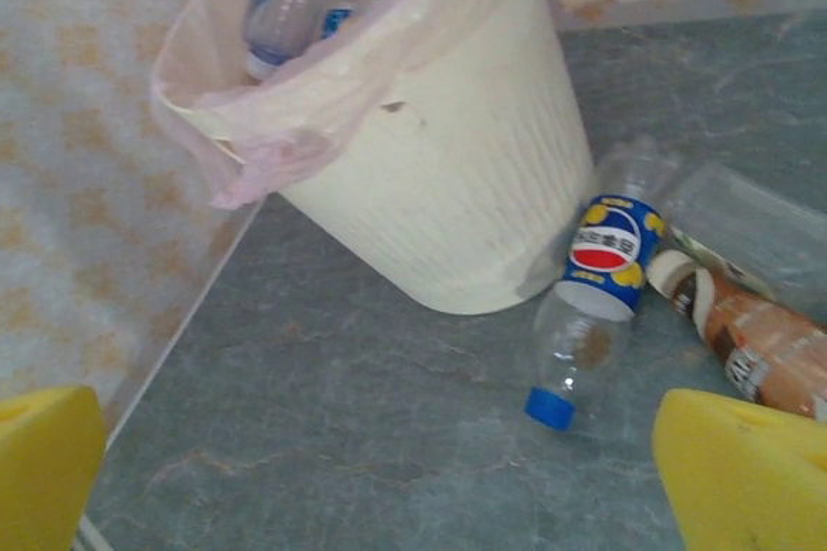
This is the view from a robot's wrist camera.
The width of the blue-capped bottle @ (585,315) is 53 millimetres.
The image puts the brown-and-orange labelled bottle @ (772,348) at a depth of 313 millimetres.
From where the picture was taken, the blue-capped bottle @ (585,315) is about 390 millimetres away.
